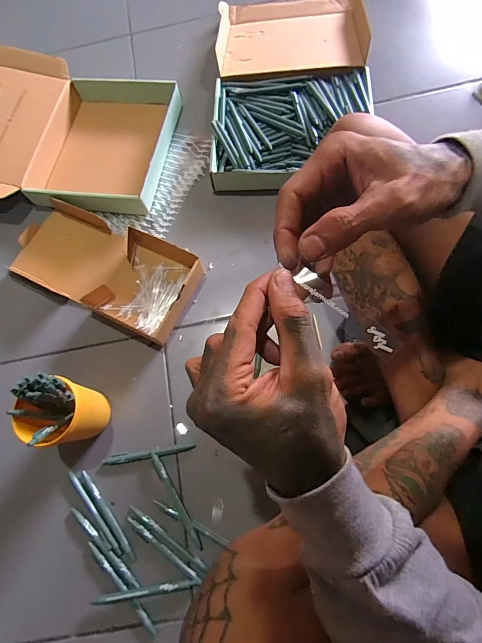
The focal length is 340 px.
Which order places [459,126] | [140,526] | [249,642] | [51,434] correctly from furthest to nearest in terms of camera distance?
[459,126], [140,526], [51,434], [249,642]

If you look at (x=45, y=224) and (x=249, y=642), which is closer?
(x=249, y=642)

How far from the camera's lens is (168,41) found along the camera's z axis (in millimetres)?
793

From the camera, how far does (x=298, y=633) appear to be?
0.22 m

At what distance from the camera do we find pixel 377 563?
190mm

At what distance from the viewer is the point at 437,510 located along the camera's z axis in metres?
0.32

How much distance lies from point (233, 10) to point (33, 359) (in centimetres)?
89.1

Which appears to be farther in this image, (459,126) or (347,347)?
(459,126)

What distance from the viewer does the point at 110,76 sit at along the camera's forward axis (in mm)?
725

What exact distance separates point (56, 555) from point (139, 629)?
15.1 cm

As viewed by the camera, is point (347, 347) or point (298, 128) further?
point (298, 128)

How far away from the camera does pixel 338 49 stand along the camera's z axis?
2.271ft

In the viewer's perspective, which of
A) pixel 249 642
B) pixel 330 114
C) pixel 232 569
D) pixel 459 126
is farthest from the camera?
pixel 459 126

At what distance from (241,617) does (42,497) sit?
436 millimetres

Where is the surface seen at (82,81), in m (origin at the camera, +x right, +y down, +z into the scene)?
(-0.343, -0.518, 0.709)

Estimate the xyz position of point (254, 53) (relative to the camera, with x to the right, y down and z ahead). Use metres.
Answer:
(0.030, -0.584, 0.726)

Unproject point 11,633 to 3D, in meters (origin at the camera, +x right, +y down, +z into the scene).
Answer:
(-0.311, 0.421, 0.462)

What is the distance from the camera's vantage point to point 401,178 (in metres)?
0.20

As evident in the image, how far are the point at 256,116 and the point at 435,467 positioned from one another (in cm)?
66.2

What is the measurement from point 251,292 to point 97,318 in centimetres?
46.3

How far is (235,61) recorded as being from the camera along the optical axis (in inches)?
27.82

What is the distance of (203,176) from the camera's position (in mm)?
676

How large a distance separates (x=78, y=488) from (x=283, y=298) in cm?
49.1
